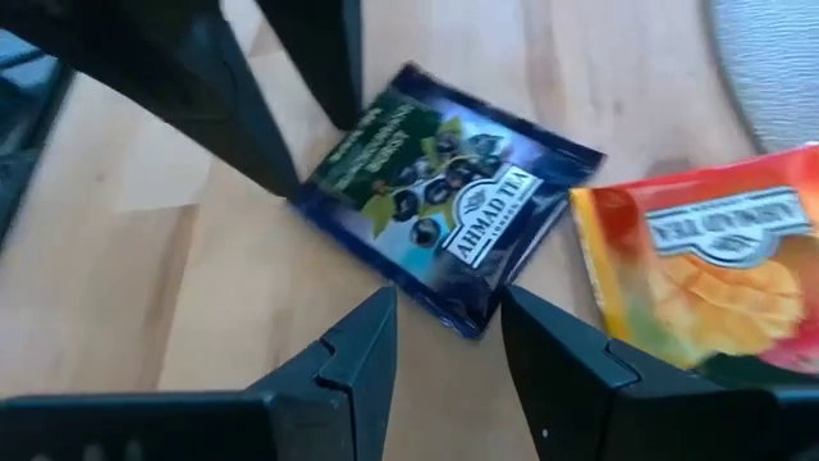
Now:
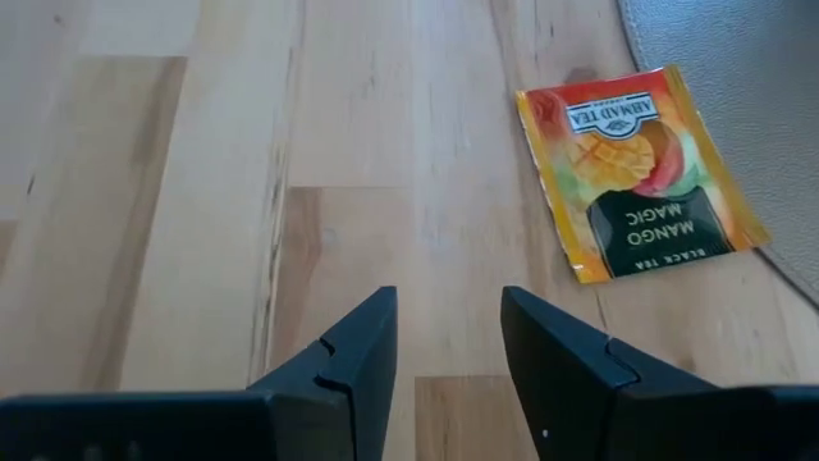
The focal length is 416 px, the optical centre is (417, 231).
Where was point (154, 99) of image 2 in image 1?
[167, 252]
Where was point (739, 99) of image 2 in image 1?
out of view
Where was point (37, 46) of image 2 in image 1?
[82, 208]
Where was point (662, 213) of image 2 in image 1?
out of view
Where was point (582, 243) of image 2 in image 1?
hidden
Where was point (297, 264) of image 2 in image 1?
hidden
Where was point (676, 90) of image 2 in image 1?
out of view
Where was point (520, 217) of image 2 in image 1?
hidden
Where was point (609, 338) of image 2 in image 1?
on the gripper
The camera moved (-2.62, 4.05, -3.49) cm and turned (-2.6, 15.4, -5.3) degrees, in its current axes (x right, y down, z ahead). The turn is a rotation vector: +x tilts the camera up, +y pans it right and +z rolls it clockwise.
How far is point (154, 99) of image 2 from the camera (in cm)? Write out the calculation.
Match in image 1: (167, 252)
Lens distortion: small
Corrected for the turn = (167, 252) rotated by (2.6, -15.4, 5.3) degrees = (-20, 201)
Parallax in x = -20 - 154 = -174 px
Pixels from centre = -20 - 417 = -437 px
Depth = (focal length * move right - pixels from centre * move ahead) / parallax = (416 * (-2.62) - (-437) * (-3.49)) / (-174) = (-1089.92 - 1525.13) / (-174) = -2615.05 / (-174) = 15.0 cm
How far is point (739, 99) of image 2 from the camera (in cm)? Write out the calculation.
Match in image 1: out of view, so can't triangulate
Depth ~ 16.0 cm
